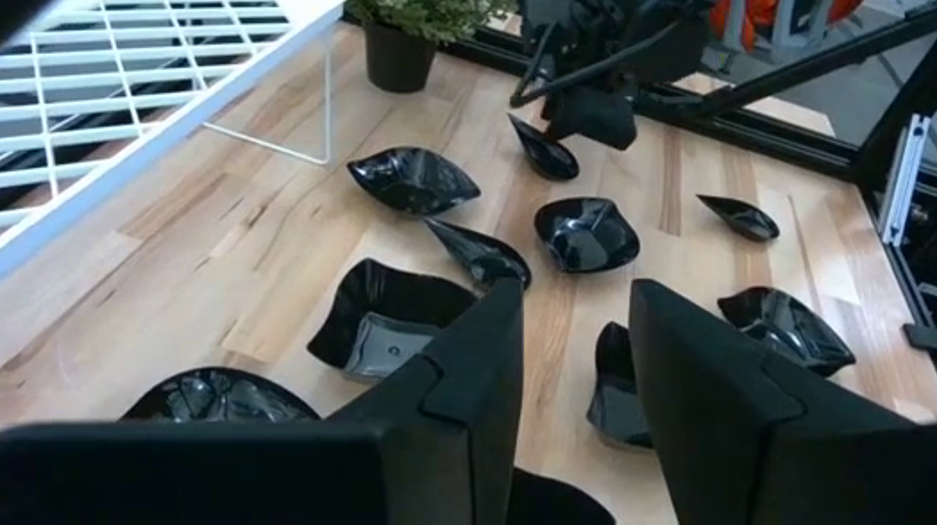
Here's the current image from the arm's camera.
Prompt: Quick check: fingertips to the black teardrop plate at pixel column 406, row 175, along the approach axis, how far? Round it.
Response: Approx. 0.37 metres.

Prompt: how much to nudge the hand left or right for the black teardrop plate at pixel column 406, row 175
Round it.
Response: Around 0.11 metres to the left.

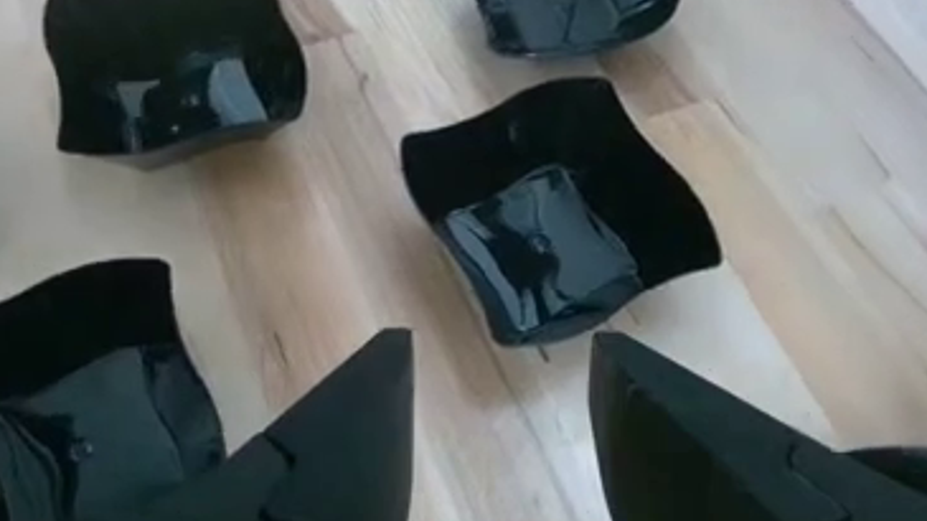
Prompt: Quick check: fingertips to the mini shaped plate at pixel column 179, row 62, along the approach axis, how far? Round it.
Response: Approx. 0.22 metres.

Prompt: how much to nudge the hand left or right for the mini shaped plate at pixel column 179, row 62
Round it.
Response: Around 0.10 metres to the left.

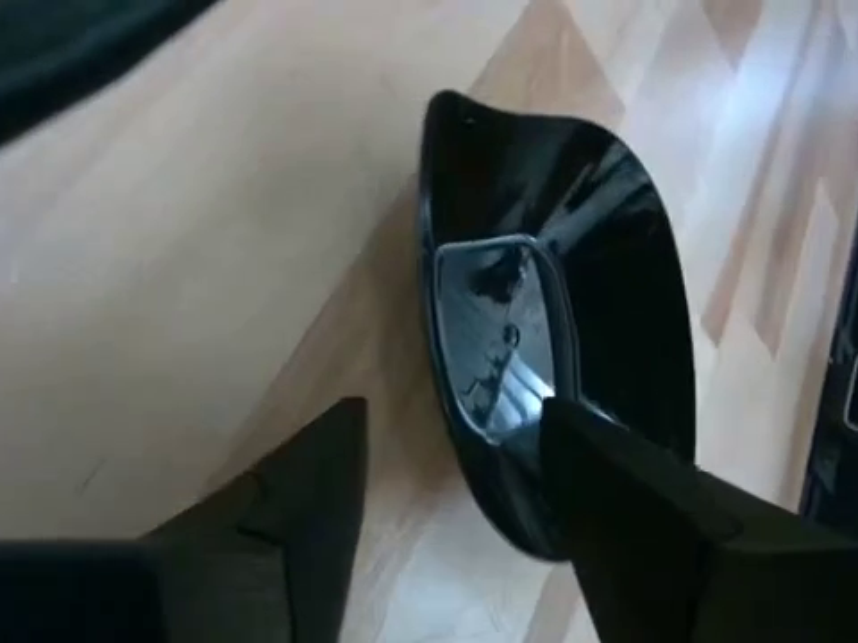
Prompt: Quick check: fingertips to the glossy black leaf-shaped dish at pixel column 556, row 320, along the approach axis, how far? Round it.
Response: Approx. 0.03 metres.

